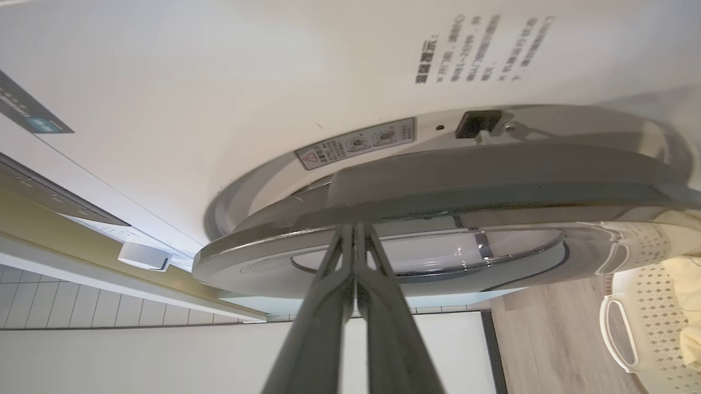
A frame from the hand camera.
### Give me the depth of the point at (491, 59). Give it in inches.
The camera is 4.4 inches from the point at (491, 59).

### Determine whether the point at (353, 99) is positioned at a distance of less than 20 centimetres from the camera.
Yes.

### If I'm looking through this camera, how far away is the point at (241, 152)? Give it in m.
I'd say 0.167 metres.

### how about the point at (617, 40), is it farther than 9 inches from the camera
No.

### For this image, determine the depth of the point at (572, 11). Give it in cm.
It's 9.3 centimetres away.

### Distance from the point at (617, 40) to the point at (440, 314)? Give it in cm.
approx 123.3 centimetres

